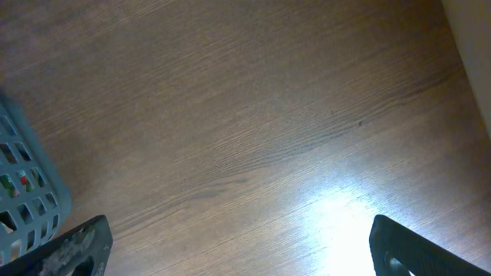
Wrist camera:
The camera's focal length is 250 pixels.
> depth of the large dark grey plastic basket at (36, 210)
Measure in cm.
28.1 cm
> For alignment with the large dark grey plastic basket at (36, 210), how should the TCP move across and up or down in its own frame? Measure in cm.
23.7 cm left, 12.2 cm down
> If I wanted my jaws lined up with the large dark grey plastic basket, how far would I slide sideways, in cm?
23.7 cm left
